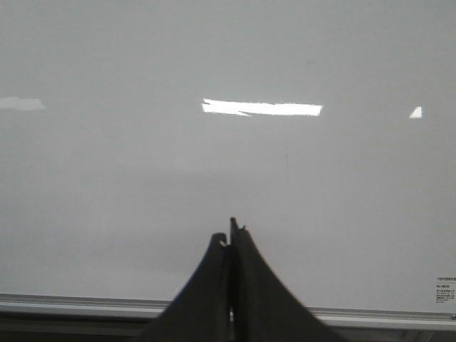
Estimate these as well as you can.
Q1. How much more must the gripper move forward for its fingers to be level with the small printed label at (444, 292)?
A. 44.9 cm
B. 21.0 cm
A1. B. 21.0 cm

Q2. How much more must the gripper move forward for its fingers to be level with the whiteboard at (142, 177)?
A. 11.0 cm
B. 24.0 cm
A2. B. 24.0 cm

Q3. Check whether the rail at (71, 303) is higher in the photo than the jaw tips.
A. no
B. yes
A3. A. no

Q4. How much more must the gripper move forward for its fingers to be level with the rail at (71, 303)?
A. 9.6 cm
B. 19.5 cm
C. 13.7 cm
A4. B. 19.5 cm

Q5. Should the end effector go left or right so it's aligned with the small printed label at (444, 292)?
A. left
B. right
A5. B. right

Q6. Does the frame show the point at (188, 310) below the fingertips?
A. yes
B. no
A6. A. yes

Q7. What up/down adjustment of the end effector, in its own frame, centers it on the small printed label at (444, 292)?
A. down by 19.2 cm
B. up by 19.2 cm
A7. A. down by 19.2 cm

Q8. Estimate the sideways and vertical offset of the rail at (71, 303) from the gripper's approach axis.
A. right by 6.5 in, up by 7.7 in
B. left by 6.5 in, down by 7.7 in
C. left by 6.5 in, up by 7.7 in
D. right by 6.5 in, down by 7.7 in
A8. B. left by 6.5 in, down by 7.7 in

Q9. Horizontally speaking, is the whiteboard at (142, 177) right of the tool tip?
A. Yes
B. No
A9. B. No

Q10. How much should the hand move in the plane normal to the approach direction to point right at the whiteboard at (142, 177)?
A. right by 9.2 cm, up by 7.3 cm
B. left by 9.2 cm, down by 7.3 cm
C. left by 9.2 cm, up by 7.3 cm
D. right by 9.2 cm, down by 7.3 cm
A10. B. left by 9.2 cm, down by 7.3 cm

